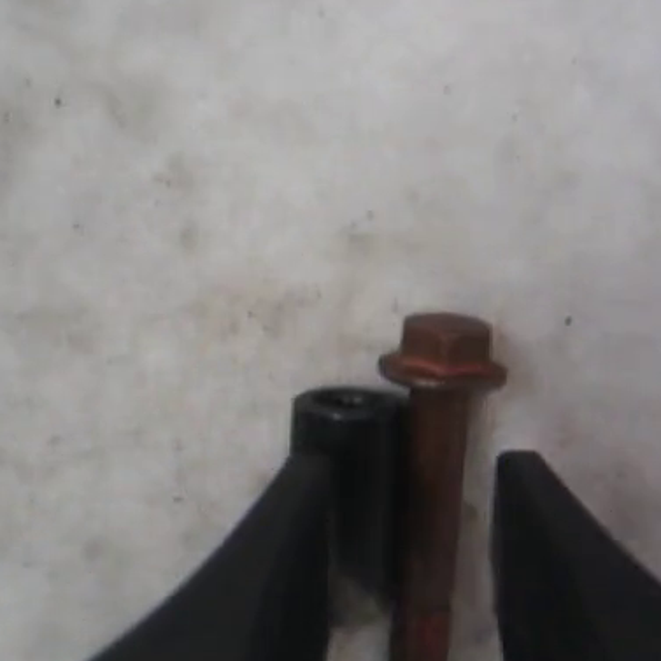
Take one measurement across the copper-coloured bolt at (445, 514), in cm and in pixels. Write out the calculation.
Actual span ≈ 5.7 cm
Edges: (441, 312), (448, 659)
Span in pixels = √((448 − 441)² + (659 − 312)²) = 347 px
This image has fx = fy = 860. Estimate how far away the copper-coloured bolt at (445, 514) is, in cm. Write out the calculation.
Depth = focal length × actual span ÷ span in pixels = 860 × 5.7 ÷ 347 = 14.1 cm
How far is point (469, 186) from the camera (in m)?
0.144
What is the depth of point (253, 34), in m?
0.143
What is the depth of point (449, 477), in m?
0.135
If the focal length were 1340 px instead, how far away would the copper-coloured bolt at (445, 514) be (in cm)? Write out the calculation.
Depth = focal length × actual span ÷ span in pixels = 1340 × 5.7 ÷ 347 = 22.0 cm
